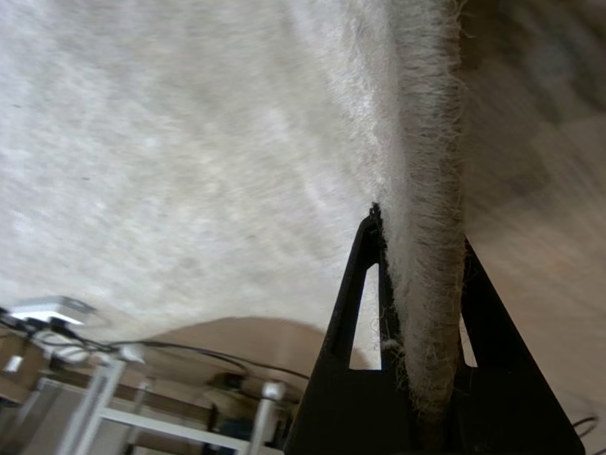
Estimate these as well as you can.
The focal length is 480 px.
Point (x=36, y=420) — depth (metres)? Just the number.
1.765
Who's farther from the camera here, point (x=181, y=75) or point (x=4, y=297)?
point (x=4, y=297)
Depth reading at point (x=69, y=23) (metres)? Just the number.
0.281
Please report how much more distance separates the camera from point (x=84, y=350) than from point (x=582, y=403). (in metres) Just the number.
0.565
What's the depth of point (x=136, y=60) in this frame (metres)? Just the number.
0.295
